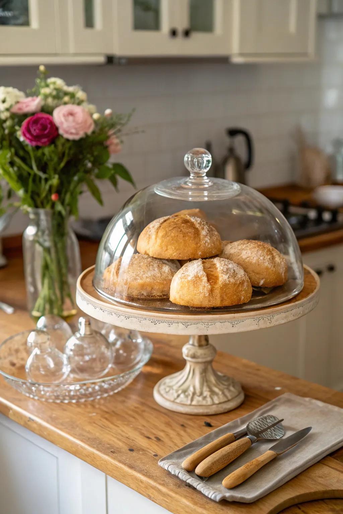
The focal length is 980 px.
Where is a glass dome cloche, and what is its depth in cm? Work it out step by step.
Location: (198, 247)
Edge pixels: (99, 247), (298, 248)
Size in the image = √((298 − 99)² + (248 − 247)²) = 199 px
True size ≈ 26.4 cm
Depth = focal length × true size / size in the image = 980 × 26.4 / 199 = 130.0 cm
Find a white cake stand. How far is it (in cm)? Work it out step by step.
Location: (197, 350)
Edge pixels: (78, 305), (306, 313)
Size in the image = √((306 − 78)² + (313 − 305)²) = 228 px
True size ≈ 30.5 cm
Depth = focal length × true size / size in the image = 980 × 30.5 / 228 = 131.1 cm
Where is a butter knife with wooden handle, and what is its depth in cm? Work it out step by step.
Location: (264, 459)
Edge pixels: (223, 486), (311, 426)
Size in the image = √((311 − 223)² + (486 − 426)²) = 107 px
True size ≈ 12.8 cm
Depth = focal length × true size / size in the image = 980 × 12.8 / 107 = 117.2 cm
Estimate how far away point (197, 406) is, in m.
1.349
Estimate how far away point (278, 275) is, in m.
1.287
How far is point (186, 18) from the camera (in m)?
2.151
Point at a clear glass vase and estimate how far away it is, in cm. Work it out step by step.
Location: (50, 264)
Edge pixels: (47, 209), (53, 313)
Size in the image = √((53 − 47)² + (313 − 209)²) = 104 px
True size ≈ 17.7 cm
Depth = focal length × true size / size in the image = 980 × 17.7 / 104 = 166.8 cm
